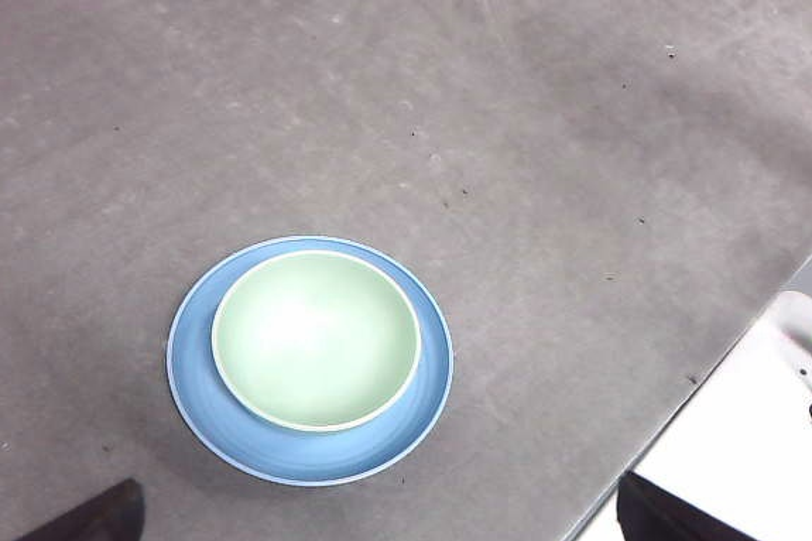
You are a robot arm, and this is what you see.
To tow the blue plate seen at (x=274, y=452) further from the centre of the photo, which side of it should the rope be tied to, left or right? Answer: left
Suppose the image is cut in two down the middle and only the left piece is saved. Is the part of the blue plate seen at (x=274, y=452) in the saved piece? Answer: yes
